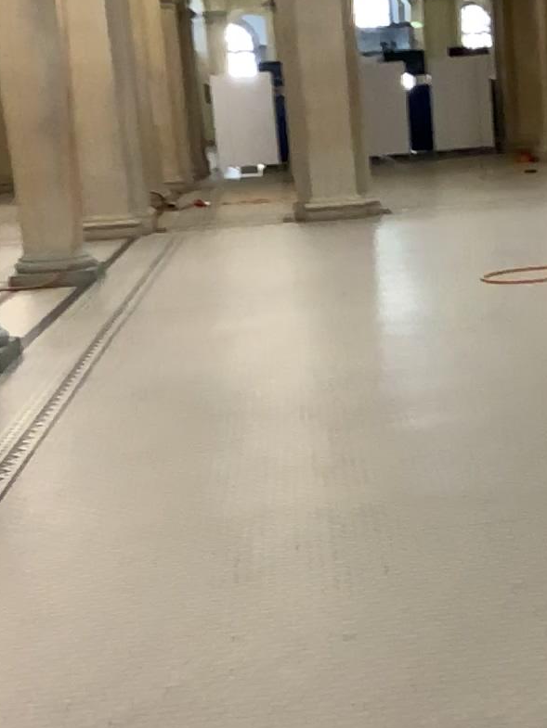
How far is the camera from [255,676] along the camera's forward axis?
3.78m

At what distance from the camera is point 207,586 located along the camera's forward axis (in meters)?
4.49

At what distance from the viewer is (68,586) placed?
4.61m

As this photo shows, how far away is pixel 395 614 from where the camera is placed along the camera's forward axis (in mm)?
4097
